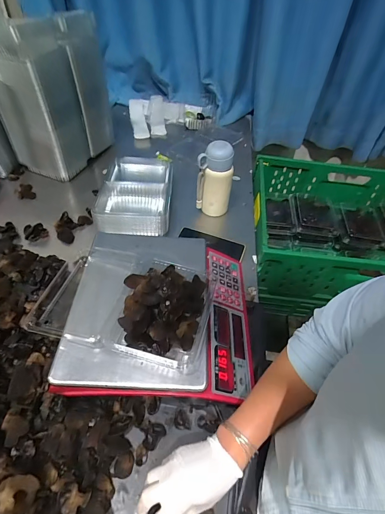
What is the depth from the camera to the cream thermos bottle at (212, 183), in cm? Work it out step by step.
Opposite edges: (216, 140), (214, 217)
Physical size across the line of sight ~ 19.4 cm
Size in pixels = sqrt((216 - 214)**2 + (217 - 140)**2) = 77 px
Focal length ~ 300 px
Depth = focal length * physical size / size in pixels = 300 * 19.4 / 77 = 75.6 cm
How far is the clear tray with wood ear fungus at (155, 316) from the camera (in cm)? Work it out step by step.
Opposite edges: (174, 264), (148, 361)
Physical size across the line of sight ~ 15.4 cm
Size in pixels = sqrt((174 - 148)**2 + (361 - 264)**2) = 100 px
Depth = focal length * physical size / size in pixels = 300 * 15.4 / 100 = 46.2 cm
